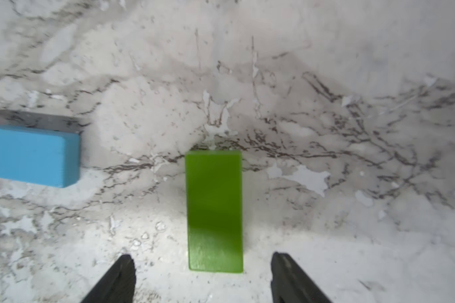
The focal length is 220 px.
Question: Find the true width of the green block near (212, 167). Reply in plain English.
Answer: About 0.028 m, judging by the image.

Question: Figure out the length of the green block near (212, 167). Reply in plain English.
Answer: 0.061 m, roughly.

